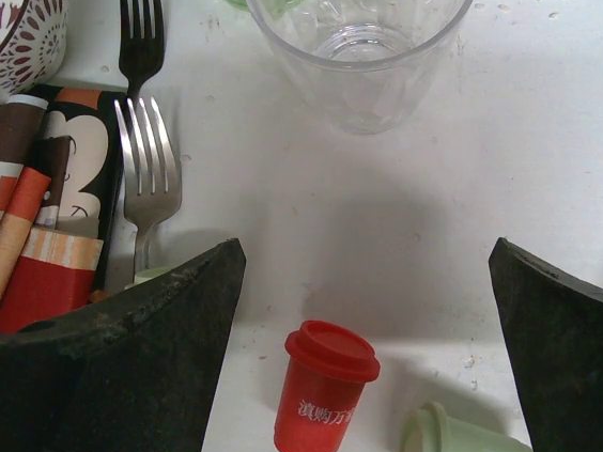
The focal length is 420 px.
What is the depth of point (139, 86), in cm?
21.1
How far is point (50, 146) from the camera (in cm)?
19.0
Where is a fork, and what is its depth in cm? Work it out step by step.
Pixel: (153, 196)
Edge pixels: (125, 186), (180, 181)
Apparent size = √((180 - 125)² + (186 - 181)²) = 55 px
Real size ≈ 2.6 cm
Depth = focal length · real size / apparent size = 420 · 2.6 / 55 = 19.9 cm
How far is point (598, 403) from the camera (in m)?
0.079
